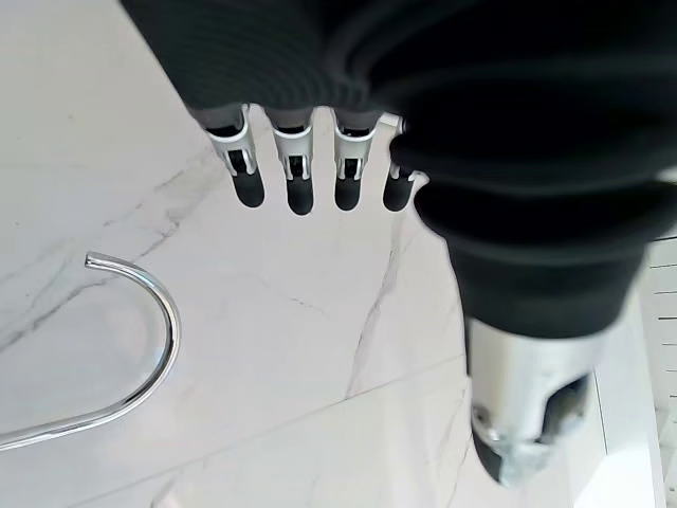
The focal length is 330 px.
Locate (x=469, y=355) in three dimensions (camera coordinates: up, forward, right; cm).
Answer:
(-2.3, 9.3, 3.5)

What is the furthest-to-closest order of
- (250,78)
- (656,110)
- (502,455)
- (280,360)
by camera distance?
(280,360)
(502,455)
(250,78)
(656,110)

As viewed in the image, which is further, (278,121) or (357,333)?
(357,333)

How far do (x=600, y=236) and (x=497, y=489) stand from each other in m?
1.232

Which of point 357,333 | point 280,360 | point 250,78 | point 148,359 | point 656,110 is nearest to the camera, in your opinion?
point 656,110

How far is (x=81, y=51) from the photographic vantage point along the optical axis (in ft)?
1.780

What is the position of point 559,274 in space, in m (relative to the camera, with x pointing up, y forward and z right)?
(0.000, 0.062, 0.040)

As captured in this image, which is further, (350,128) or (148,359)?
(148,359)

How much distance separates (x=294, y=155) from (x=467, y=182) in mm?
95

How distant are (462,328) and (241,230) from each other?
0.693m

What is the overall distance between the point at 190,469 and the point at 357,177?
608 millimetres

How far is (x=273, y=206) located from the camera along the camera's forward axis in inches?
27.00

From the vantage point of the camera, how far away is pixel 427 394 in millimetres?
878

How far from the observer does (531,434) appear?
0.308 feet

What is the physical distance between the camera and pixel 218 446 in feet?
1.911

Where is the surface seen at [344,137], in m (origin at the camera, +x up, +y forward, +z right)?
(0.054, 0.131, 0.000)

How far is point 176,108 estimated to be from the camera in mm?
615

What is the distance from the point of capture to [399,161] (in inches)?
3.02

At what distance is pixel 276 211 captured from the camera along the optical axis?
687 millimetres

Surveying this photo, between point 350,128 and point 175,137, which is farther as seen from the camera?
point 175,137

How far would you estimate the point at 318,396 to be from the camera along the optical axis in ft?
2.279

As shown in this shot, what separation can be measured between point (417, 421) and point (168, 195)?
29.98 inches

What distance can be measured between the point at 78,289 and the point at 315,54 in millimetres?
594
